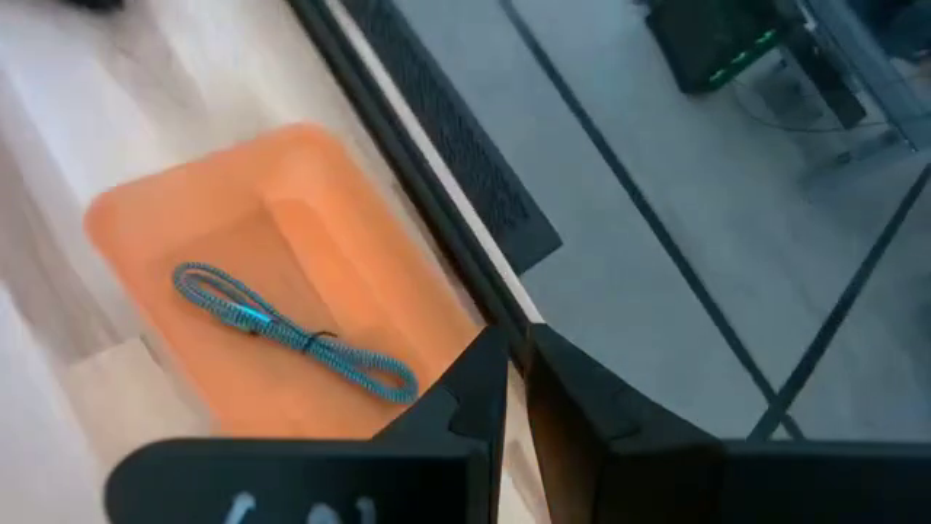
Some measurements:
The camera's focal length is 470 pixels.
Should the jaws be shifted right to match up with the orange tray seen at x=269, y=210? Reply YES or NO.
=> NO.
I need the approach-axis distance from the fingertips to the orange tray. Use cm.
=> 18.6
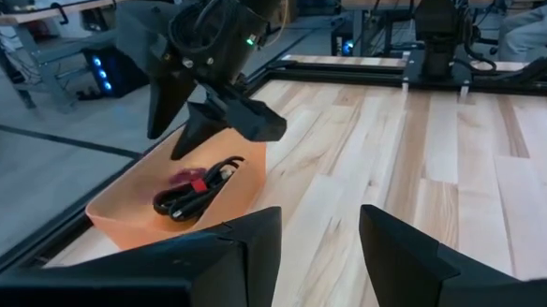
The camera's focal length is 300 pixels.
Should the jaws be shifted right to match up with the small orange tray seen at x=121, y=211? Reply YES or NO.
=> NO.
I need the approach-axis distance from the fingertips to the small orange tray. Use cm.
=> 19.7
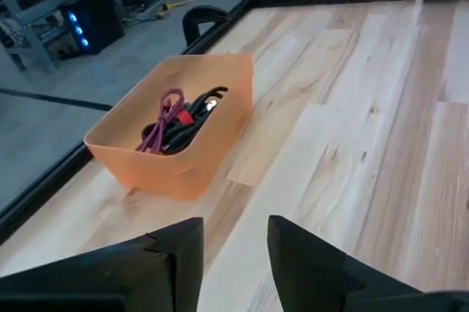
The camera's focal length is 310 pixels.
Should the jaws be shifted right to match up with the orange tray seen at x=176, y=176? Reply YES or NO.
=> NO.
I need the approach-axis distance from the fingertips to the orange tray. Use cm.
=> 18.3
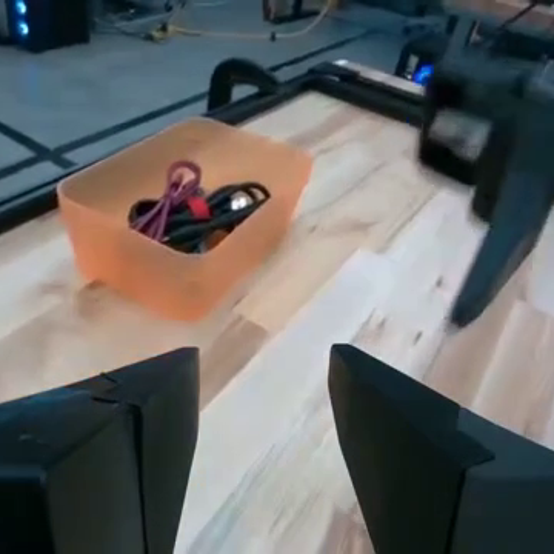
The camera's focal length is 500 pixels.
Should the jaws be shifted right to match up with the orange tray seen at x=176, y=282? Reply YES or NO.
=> NO.
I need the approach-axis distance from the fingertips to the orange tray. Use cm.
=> 21.5
